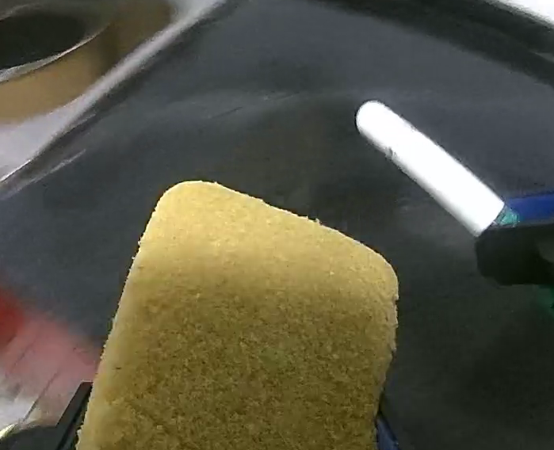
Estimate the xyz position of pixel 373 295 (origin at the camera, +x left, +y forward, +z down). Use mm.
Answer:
(-23, 112, 16)

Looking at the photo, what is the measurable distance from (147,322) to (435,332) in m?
0.195

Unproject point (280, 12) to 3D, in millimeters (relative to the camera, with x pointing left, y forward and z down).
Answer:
(-9, 475, -223)

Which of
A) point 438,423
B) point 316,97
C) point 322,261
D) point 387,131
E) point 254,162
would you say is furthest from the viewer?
point 316,97

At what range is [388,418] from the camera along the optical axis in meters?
0.094

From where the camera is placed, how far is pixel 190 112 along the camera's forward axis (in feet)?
1.134

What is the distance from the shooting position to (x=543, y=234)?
0.111 metres

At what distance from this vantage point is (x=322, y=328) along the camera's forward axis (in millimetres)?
101

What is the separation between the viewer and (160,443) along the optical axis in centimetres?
7.7

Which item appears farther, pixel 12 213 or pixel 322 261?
pixel 12 213

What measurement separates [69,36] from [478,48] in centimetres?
46.2

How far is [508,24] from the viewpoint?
1.634ft

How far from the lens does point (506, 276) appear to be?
12.2 centimetres

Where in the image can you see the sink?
[20,58]

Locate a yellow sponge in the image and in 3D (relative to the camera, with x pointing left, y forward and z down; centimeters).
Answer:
(245, 387), at (0.6, 8.7, 3.0)

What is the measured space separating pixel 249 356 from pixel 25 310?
19.0 centimetres

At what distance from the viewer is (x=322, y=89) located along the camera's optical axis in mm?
380

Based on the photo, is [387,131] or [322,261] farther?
[387,131]

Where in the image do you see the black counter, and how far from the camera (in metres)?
(498,387), 0.227 metres

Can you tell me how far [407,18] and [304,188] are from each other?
12.41 inches
